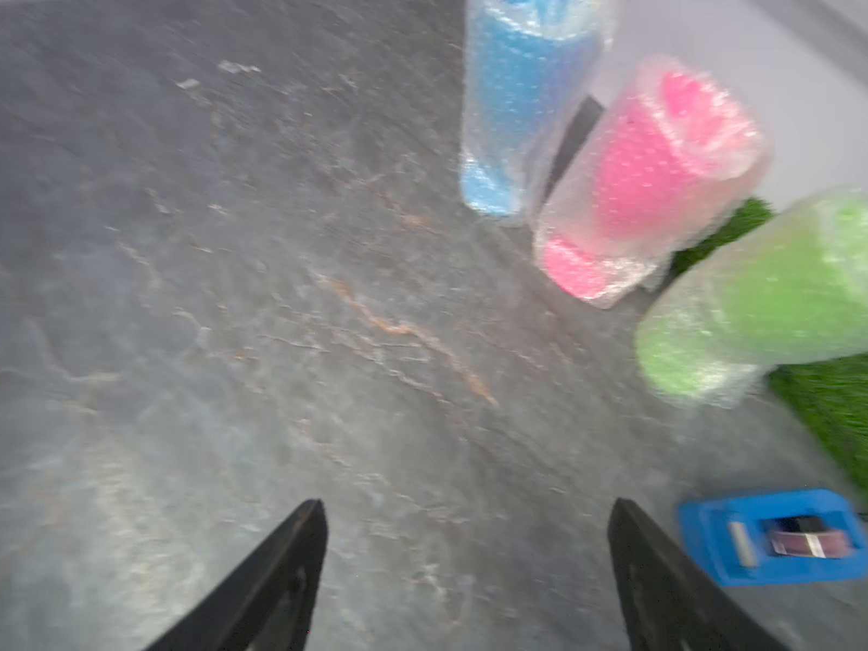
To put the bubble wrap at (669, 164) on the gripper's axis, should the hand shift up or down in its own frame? up
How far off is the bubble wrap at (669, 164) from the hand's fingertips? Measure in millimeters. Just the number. 223
